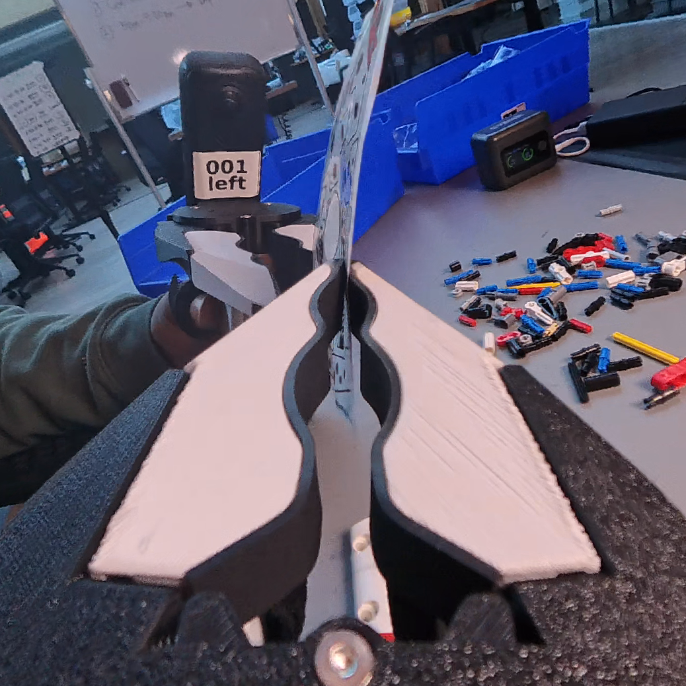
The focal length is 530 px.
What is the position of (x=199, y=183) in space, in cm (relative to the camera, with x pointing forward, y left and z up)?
(31.0, 8.4, 9.5)

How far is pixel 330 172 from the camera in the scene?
0.542 feet

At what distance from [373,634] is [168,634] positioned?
0.076ft

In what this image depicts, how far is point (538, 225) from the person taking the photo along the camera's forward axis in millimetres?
454

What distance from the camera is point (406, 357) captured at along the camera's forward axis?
0.325ft

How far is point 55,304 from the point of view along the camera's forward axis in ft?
12.610

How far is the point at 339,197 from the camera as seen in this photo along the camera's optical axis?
0.146 m

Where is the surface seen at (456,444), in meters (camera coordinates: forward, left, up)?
(0.082, -0.017, -0.015)

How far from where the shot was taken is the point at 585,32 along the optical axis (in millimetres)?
653

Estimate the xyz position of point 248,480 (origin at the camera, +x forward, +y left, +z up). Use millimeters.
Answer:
(76, 13, -19)

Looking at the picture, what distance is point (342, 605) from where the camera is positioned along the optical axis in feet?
0.746

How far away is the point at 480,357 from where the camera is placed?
0.099 metres

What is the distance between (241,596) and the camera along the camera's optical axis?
0.230 feet

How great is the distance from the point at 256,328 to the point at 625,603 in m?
0.075
